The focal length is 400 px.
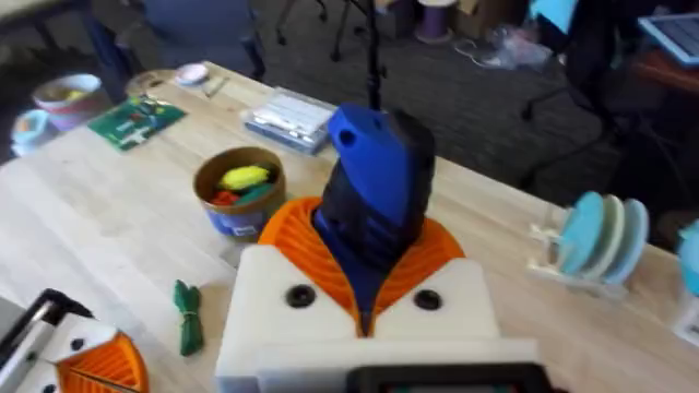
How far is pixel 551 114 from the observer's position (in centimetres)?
241.8

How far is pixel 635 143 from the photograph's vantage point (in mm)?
1448

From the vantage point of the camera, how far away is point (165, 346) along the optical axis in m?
0.522

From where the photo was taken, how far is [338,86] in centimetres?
264.5

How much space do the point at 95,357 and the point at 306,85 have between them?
2483mm

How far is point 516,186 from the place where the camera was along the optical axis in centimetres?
199.3

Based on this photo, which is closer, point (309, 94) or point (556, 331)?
point (556, 331)

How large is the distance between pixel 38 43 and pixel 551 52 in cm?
385.7

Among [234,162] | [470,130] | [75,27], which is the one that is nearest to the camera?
[234,162]

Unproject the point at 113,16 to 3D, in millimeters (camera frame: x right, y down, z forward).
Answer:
(-2122, -1535, 3511)

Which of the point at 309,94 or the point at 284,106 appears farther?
the point at 309,94

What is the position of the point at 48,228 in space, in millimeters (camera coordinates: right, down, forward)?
(-515, 64, 672)

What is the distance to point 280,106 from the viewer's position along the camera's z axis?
2.813ft

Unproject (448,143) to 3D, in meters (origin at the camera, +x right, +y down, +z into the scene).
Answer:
(0.531, -0.268, 2.257)

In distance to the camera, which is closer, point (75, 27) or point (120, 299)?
point (120, 299)

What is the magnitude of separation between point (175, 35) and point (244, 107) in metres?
1.162

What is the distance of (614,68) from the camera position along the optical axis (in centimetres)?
163.0

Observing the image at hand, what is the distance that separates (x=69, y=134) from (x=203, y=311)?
1.932 feet

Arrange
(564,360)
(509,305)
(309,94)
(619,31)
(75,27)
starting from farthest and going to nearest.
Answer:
1. (75,27)
2. (309,94)
3. (619,31)
4. (509,305)
5. (564,360)

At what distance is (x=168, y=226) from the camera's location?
669 mm

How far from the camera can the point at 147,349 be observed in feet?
1.706

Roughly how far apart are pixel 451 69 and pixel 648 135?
5.366 feet

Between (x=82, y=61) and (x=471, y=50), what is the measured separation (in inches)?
113.06
